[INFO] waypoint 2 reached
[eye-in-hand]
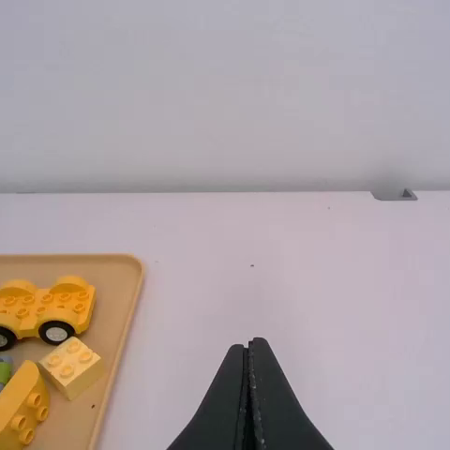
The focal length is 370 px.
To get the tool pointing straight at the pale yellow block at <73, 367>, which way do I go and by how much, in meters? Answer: Left by 0.133 meters / down by 0.144 meters.
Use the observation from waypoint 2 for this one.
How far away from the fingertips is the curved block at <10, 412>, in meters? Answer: About 0.228 meters.
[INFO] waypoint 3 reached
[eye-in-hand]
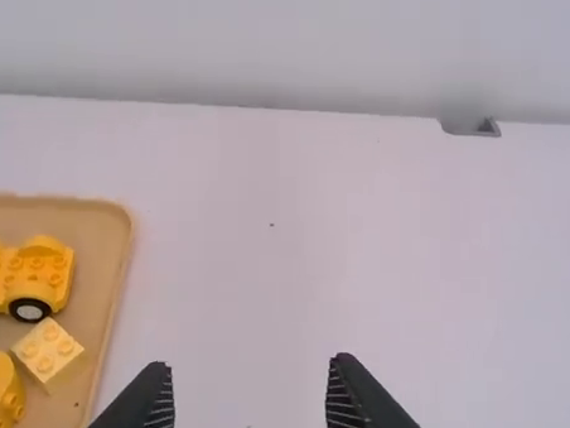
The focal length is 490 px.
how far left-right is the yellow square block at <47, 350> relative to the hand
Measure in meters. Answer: Left by 0.132 meters.
